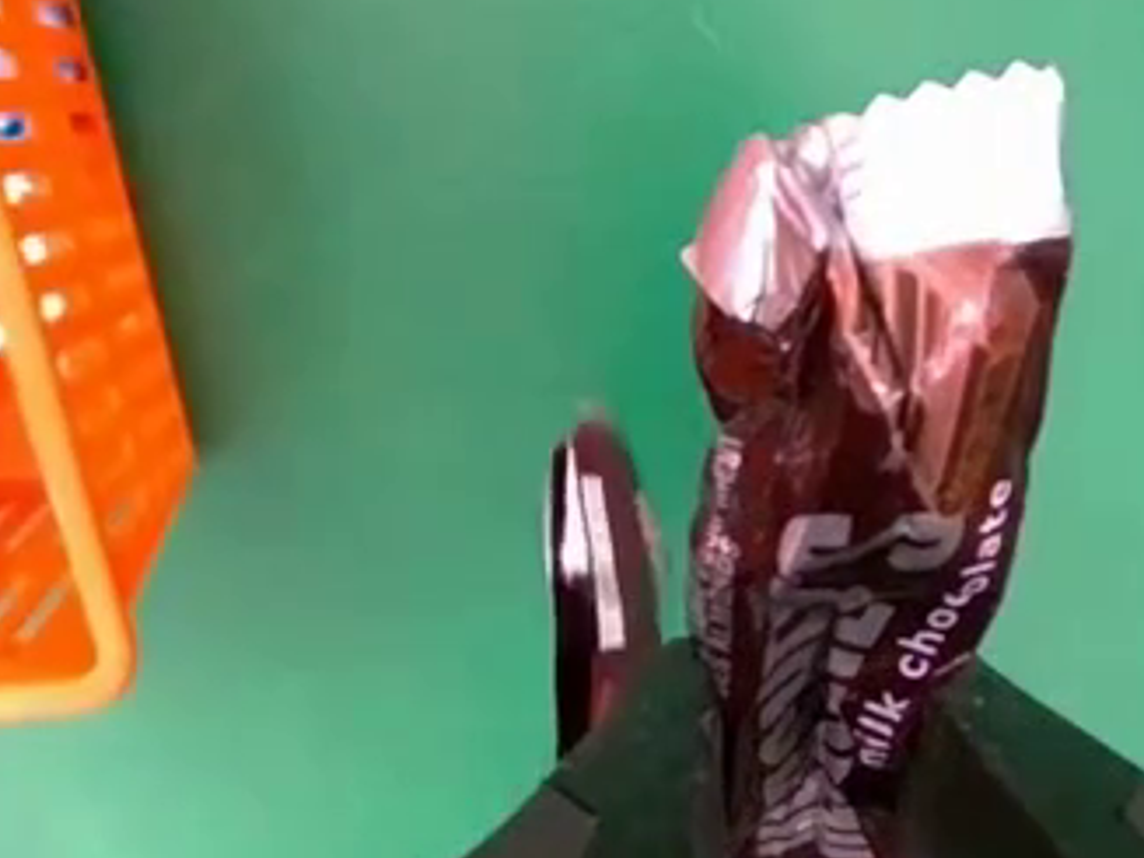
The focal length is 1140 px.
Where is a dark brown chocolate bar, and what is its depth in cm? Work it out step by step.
Location: (879, 257)
Edges: (705, 487), (1027, 481)
Apparent span = sqrt((1027 - 705)^2 + (487 - 481)^2) = 322 px
True span: about 2.2 cm
Distance from the camera = focal length * true span / apparent span = 1140 * 2.2 / 322 = 7.8 cm
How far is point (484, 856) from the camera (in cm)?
6.7
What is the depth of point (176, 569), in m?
0.196
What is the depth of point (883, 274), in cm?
7.3
